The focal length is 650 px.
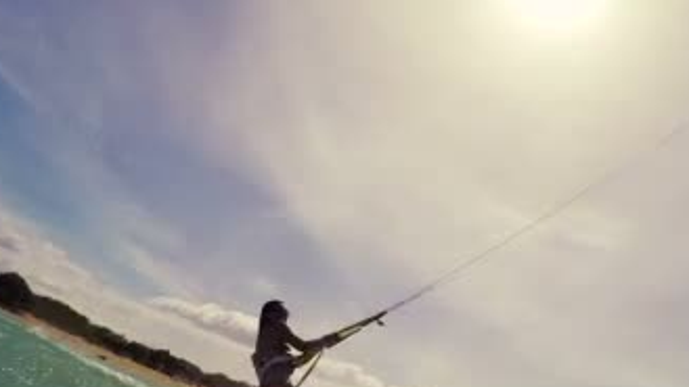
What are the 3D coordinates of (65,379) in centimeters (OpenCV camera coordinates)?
(-595, 401, 1561)

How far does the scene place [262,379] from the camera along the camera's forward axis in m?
11.4

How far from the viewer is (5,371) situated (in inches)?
498

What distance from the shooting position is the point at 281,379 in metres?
11.3

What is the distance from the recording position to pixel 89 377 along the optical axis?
18.5m

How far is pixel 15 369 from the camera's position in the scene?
44.5 feet

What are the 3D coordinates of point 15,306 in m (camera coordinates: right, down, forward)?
(-21.88, 7.45, 48.55)

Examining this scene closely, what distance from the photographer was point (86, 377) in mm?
18245

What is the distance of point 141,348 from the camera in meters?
65.9

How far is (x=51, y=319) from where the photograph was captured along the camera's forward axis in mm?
55909

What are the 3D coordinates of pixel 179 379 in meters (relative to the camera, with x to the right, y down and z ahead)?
(-14.72, 16.96, 64.24)

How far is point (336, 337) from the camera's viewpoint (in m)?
11.5
